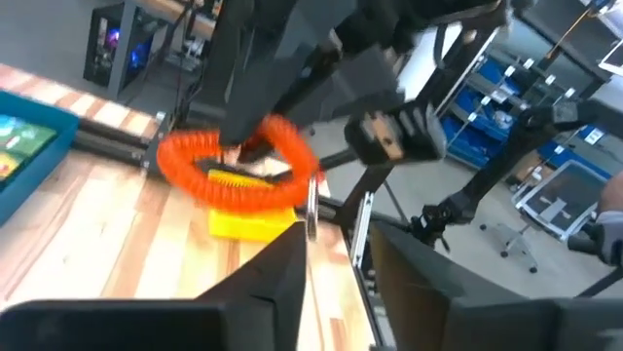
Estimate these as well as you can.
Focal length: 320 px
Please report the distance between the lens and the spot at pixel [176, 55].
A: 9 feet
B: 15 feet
A
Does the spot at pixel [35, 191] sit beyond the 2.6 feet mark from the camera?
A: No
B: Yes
A
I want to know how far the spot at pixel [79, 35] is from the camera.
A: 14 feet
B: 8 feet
B
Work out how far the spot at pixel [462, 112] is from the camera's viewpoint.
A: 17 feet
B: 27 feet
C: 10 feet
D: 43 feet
A
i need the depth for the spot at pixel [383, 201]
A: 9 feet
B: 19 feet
A
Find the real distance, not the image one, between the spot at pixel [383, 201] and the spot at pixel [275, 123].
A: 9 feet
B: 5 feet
A
